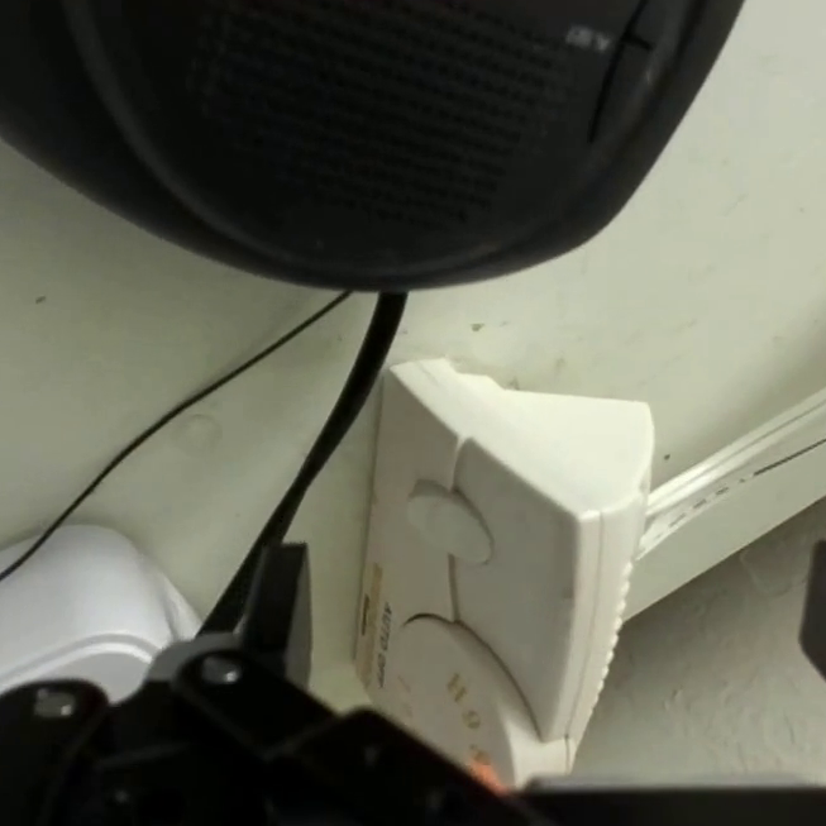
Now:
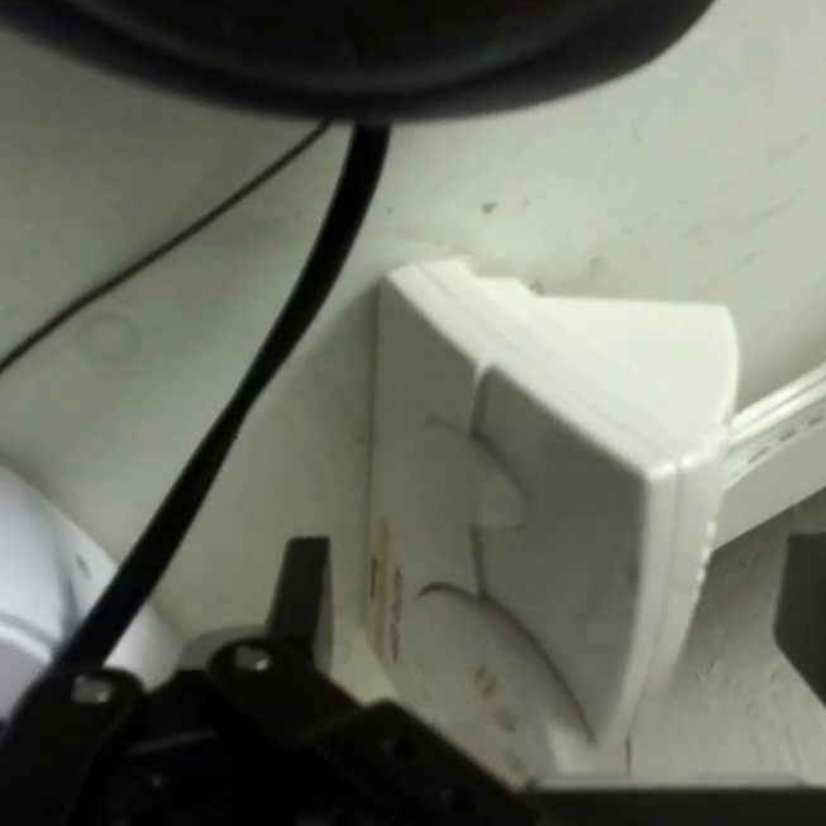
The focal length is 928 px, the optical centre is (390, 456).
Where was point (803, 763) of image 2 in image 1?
[755, 772]
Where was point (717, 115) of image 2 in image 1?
[645, 255]
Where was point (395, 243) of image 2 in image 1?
[405, 352]
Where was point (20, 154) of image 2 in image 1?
[147, 307]
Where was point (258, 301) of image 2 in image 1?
[307, 402]
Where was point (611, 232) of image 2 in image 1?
[570, 341]
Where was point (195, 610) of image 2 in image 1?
hidden
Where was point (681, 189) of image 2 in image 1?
[621, 308]
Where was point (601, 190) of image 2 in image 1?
[561, 312]
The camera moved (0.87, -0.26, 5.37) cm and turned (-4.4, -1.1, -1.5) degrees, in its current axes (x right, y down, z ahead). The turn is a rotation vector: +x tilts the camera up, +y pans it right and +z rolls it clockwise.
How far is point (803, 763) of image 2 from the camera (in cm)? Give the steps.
Match in image 1: (755, 772)
Lens distortion: small
Corrected for the turn = (755, 772) rotated by (4.4, 1.1, 1.5) degrees = (760, 706)
Parallax in y = 706 - 763 = -57 px
Pixels from centre = 706 - 456 = 250 px
Depth = (focal length × move down - pixels from centre × move ahead) / parallax = (928 × (-0.26) - 250 × 5.37) / (-57) = (-241.28 - 1342.5) / (-57) = -1583.78 / (-57) = 27.8 cm
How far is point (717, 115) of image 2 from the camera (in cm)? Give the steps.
Match in image 1: (645, 255)
Lens distortion: small
Corrected for the turn = (645, 255) rotated by (4.4, 1.1, 1.5) degrees = (676, 185)
Parallax in y = 185 - 115 = 70 px
Pixels from centre = 185 - 456 = -271 px
Depth = (focal length × move down - pixels from centre × move ahead) / parallax = (928 × (-0.26) - (-271) × 5.37) / 70 = (-241.28 - (-1455.27)) / 70 = 1213.99 / 70 = 17.3 cm
